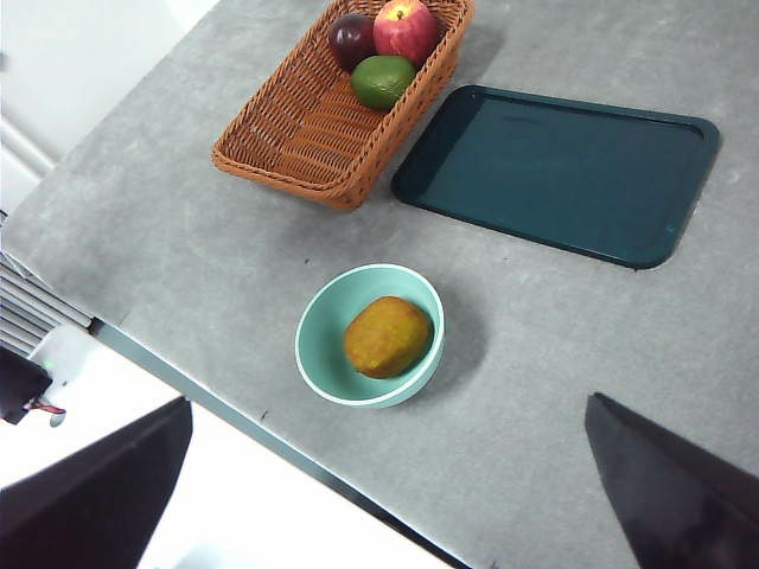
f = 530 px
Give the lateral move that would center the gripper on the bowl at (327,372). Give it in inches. left 1.9 inches
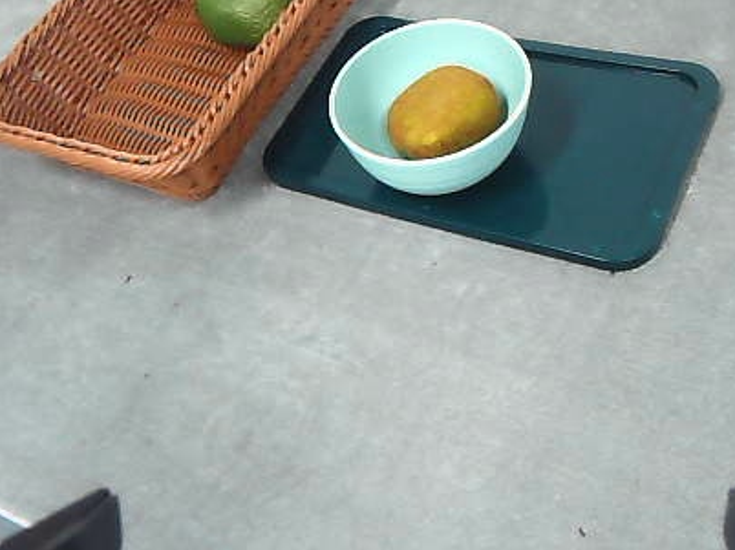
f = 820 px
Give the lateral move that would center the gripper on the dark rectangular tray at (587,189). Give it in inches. right 3.9 inches
